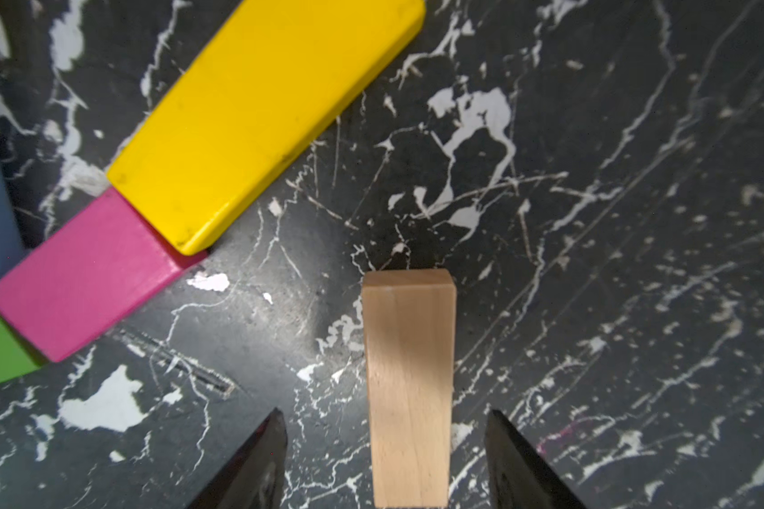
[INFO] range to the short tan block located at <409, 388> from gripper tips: 1.3cm
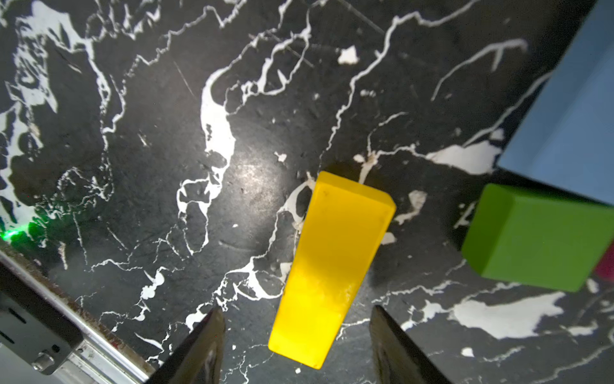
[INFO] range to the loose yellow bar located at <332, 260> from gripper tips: 3.1cm
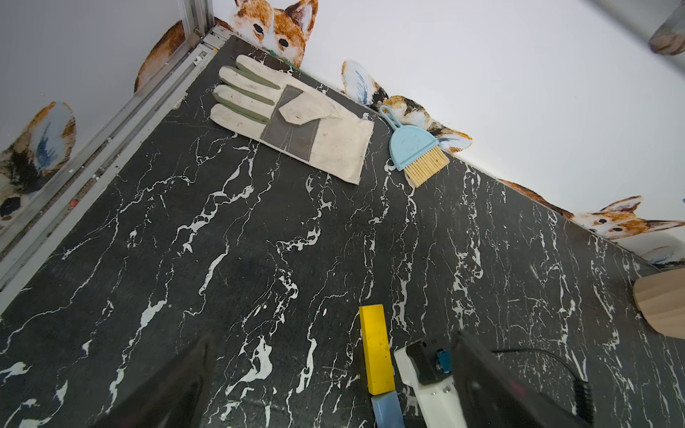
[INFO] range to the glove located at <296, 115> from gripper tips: 35.3cm
